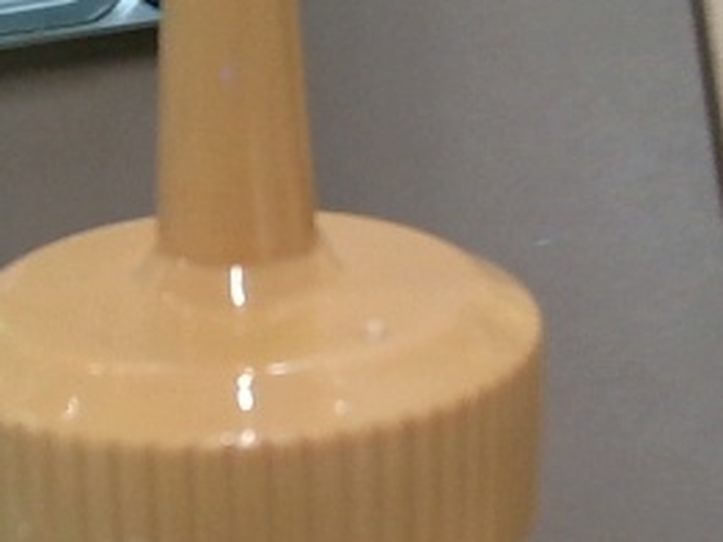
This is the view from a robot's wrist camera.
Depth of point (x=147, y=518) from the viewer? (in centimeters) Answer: 6.9 cm
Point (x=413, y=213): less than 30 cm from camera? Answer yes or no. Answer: No
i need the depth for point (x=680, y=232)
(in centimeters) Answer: 39.4 cm
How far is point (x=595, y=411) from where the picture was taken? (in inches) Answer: 15.0 in
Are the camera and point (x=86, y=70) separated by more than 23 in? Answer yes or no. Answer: No
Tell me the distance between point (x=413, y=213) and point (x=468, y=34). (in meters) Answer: 0.079 m
